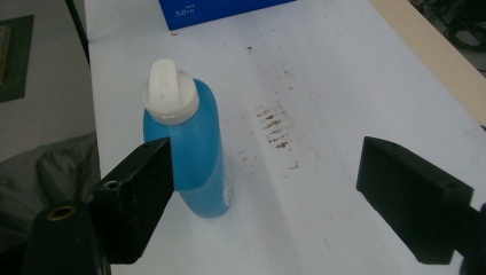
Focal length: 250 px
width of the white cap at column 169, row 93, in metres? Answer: 0.033 metres
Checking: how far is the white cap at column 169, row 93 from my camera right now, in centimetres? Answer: 13.9 centimetres
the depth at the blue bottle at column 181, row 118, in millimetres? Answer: 149 millimetres
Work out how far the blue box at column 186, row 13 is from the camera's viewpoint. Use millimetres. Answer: 410 millimetres
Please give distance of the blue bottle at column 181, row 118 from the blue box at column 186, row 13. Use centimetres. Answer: 33.1 centimetres
